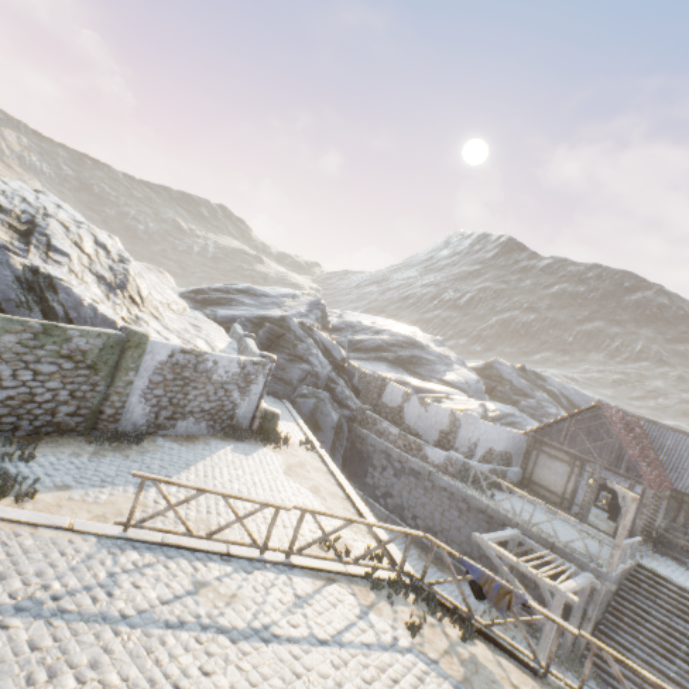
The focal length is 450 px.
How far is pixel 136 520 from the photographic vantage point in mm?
9863

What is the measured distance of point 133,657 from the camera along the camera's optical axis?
22.1ft

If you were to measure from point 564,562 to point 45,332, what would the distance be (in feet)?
62.3

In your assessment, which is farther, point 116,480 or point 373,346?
point 373,346

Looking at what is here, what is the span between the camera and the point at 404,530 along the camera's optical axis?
11397 mm

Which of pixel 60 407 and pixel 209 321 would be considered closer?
pixel 60 407

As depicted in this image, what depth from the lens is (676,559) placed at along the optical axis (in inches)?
878

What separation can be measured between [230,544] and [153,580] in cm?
220

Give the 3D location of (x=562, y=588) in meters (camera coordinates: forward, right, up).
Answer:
(15.35, 6.88, -7.64)

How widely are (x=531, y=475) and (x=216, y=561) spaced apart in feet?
68.5

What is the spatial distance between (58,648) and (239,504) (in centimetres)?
595

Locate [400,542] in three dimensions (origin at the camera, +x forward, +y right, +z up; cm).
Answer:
(2191, 252, -906)

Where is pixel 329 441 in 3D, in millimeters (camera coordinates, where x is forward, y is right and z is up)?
(25602, -879, -5258)

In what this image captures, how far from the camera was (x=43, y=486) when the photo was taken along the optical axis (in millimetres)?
9786

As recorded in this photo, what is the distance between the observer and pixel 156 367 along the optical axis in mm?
13930

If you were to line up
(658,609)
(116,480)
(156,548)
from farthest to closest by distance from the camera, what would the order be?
(658,609) > (116,480) > (156,548)

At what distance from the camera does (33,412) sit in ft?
37.9

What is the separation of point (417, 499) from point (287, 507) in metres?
14.4

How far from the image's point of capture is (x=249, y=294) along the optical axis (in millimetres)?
35788

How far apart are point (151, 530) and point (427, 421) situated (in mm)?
17906

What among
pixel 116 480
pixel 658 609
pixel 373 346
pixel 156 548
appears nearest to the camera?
pixel 156 548

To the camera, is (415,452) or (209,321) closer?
(415,452)

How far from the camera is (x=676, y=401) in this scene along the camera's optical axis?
80006 mm
